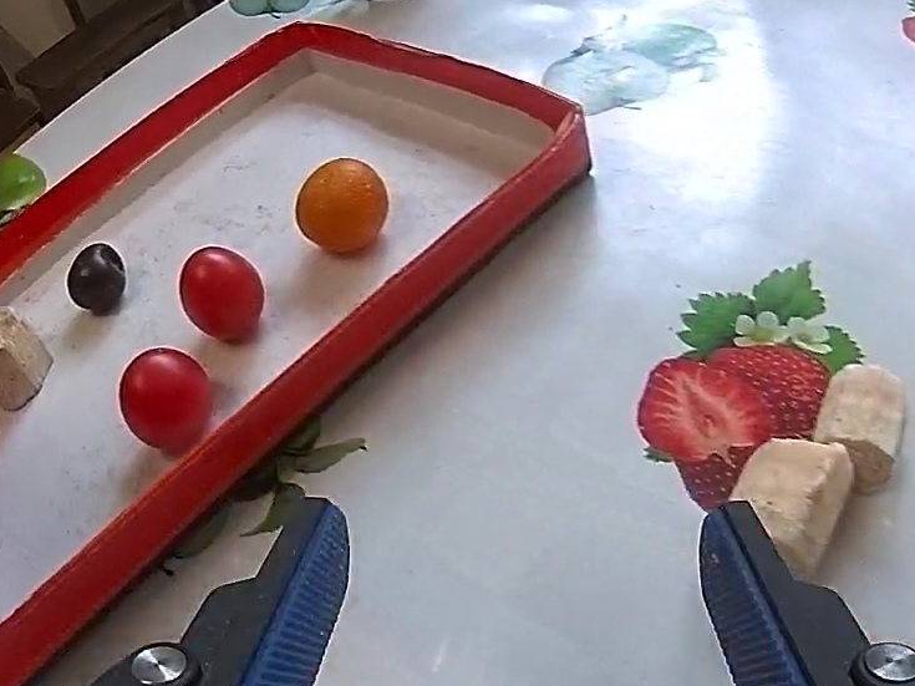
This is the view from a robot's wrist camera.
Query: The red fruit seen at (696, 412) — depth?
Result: 0.216 meters.
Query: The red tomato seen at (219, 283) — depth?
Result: 0.247 meters.
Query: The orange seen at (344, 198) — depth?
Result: 0.266 meters.
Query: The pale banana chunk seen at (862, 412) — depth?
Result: 0.180 meters.
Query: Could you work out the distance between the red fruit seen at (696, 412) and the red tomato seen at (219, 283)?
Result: 0.161 meters.
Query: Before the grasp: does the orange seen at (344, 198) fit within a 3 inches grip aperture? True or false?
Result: True.
